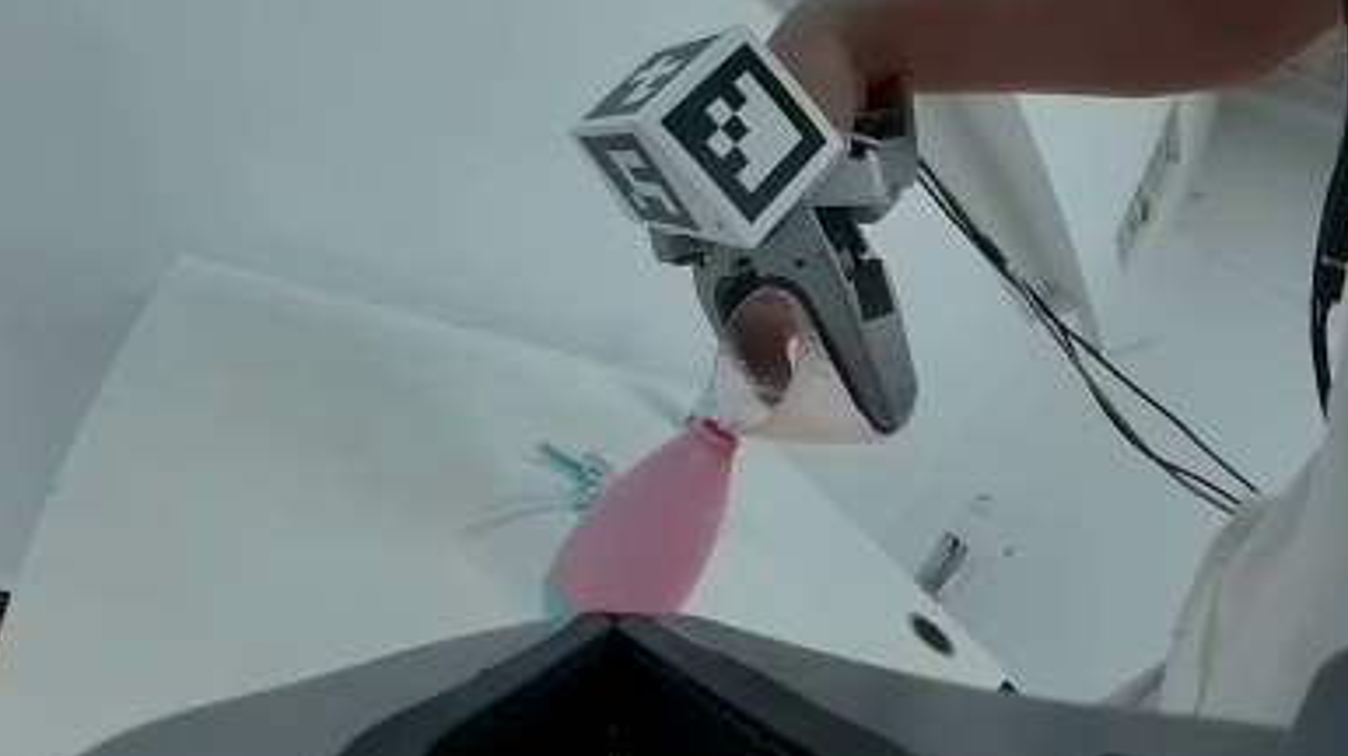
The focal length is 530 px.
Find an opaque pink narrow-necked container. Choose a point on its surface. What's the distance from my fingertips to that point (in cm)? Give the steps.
Where the fingertips would meet: pixel (644, 603), depth ~ 11.0 cm
Opaque pink narrow-necked container: pixel (642, 551), depth ~ 27.5 cm
Ahead = object depth - fingertip depth = 27.5 - 11.0 = 16.5 cm
Right of the fingertips ~ 1.1 cm
Down from the fingertips ~ 5.0 cm
Distance = sqrt(ahead**2 + right**2 + down**2) = sqrt(16.5**2 + 1.1**2 + 5.0**2) = 17.3 cm
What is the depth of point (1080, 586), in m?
1.620
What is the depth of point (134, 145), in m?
0.408
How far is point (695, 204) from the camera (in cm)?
20.3
